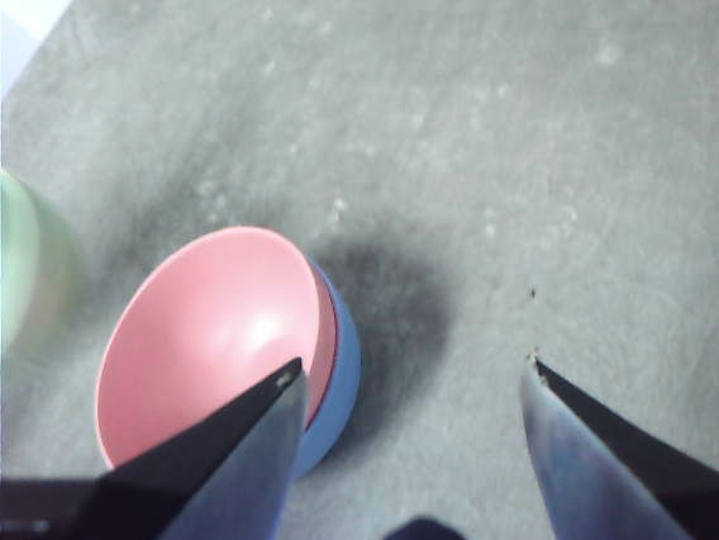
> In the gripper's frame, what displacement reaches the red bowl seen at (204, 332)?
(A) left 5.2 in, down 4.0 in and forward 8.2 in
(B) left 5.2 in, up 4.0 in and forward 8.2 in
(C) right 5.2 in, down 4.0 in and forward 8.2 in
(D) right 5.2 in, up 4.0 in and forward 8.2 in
A
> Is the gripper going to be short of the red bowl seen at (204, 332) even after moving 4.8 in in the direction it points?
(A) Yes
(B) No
A
